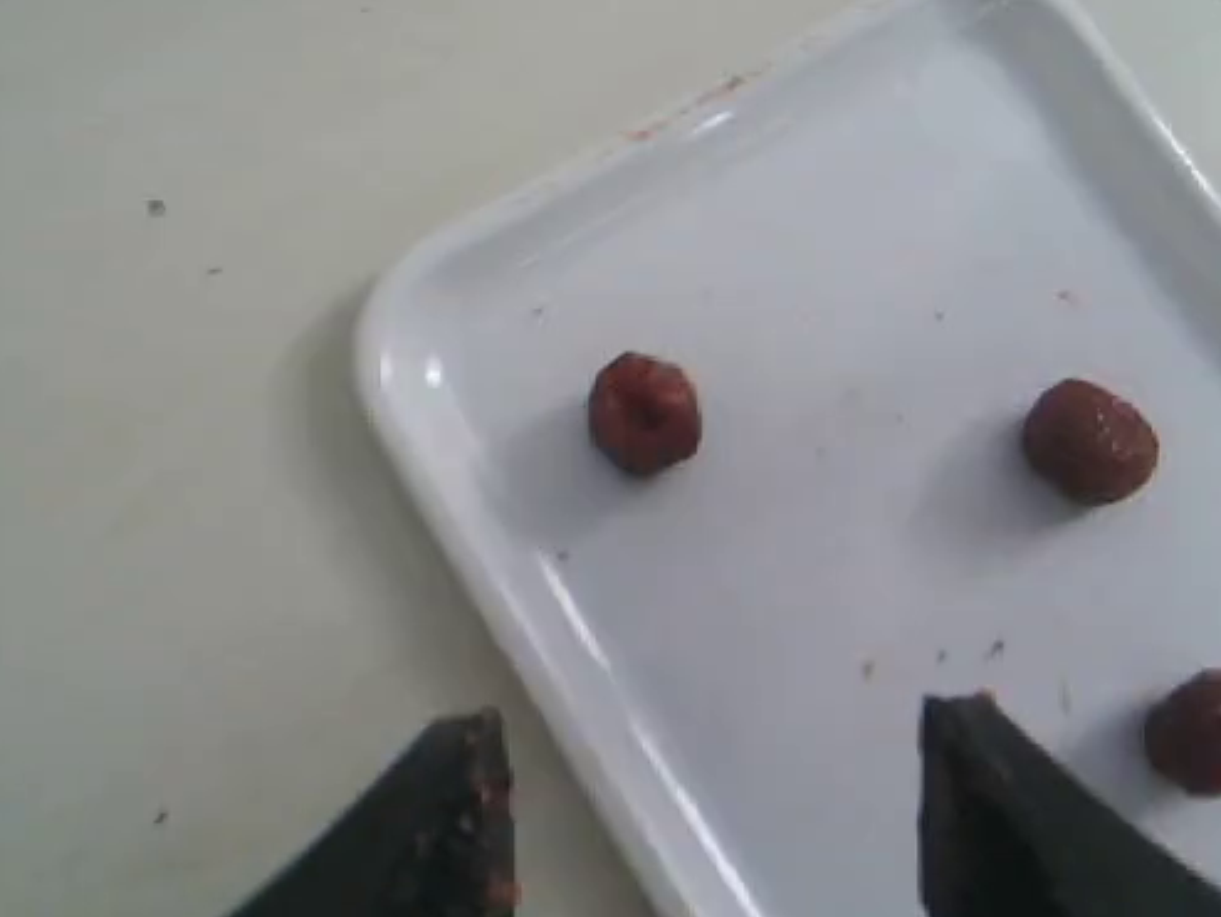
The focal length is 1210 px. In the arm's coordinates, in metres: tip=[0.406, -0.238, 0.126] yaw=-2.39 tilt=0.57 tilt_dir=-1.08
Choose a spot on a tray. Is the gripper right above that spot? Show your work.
Tray: pixel (913, 223)
Spot straight below the gripper: (594, 746)
Gap right in the image ~ 0.077 m
Gap up in the image ~ 0.125 m
Image right, in the arm's axes = (cos(yaw), sin(yaw)) = (cos(-2.39), sin(-2.39)) = (-0.731, -0.683)
Image up, in the arm's axes = (-sin(yaw), cos(yaw)) = (0.683, -0.731)
Move = gap right * image right + gap up * image up = 0.077 * (-0.731, -0.683) + 0.125 * (0.683, -0.731) = (0.029, -0.144) m
Target = tip + move = (0.406, -0.238) + (0.029, -0.144) = (0.435, -0.382) m
Distance to move = sqrt(0.029**2 + (-0.144)**2) = 0.147 m
Lined up (within 0.02 m)? 0.147 >= 0.02, so no
